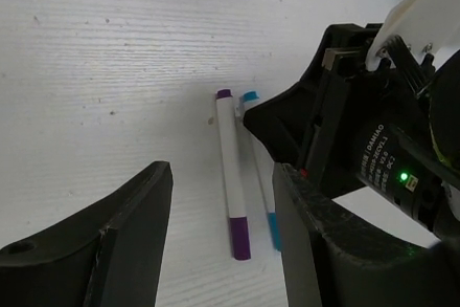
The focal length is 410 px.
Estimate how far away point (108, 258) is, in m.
0.08
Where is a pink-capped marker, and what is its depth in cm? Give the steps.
Pixel: (235, 198)
Edges: (223, 89), (242, 259)
Size in the image = √((242 - 223)² + (259 - 89)²) = 171 px
Real size ≈ 12.2 cm
Distance = focal length × real size / size in the image = 410 × 12.2 / 171 = 29.3 cm
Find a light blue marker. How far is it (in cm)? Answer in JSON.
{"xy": [249, 100], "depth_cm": 31.3}
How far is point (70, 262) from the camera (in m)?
0.06
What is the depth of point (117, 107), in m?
0.27
